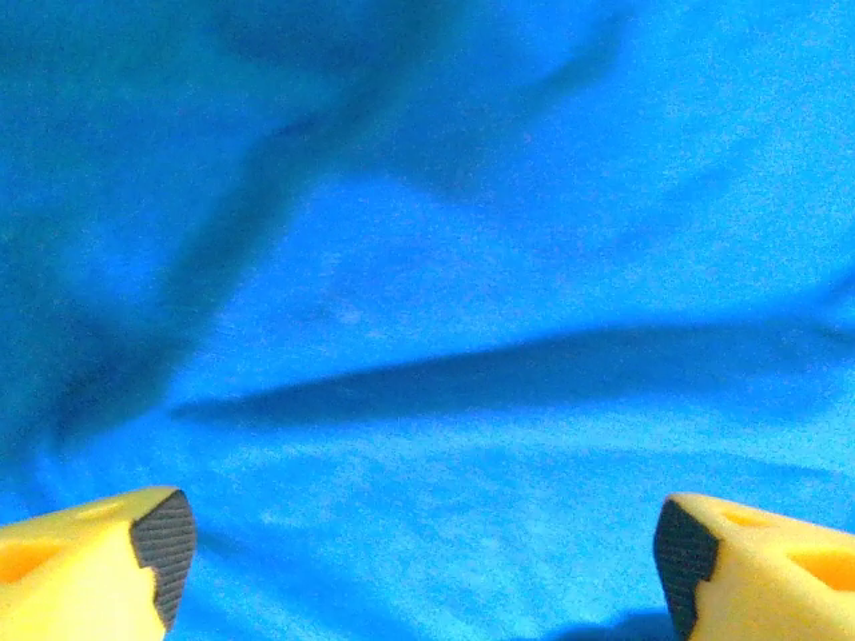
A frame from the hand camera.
How far ahead of your fingertips is the blue fabric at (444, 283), counting only the way the gripper faces?
Options: 1.8 centimetres | 3.1 centimetres | 1.1 centimetres | 5.4 centimetres
5.4 centimetres
In the wrist image, what vertical offset does the blue fabric have from the end effector's pointing axis?
Options: up: 2.3 centimetres | down: 2.3 centimetres
up: 2.3 centimetres
How much do the fingers need to go left or right to get in line with the blue fabric?
Right: 0.5 centimetres
